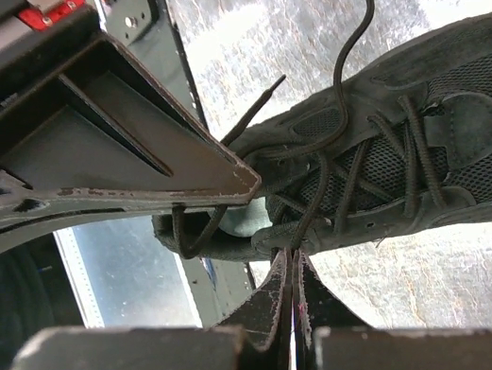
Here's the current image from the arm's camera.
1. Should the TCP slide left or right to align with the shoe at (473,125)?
My answer: right.
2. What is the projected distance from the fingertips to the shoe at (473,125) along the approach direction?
3.5 cm in the pointing direction.
